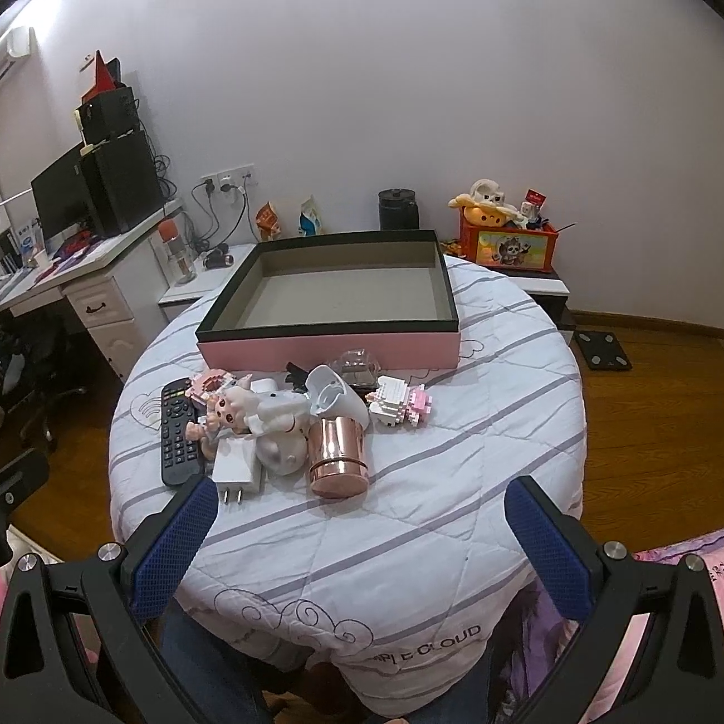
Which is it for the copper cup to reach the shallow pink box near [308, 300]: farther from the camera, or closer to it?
Farther
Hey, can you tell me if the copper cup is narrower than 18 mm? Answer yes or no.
No
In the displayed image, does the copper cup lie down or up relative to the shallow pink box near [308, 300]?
Down
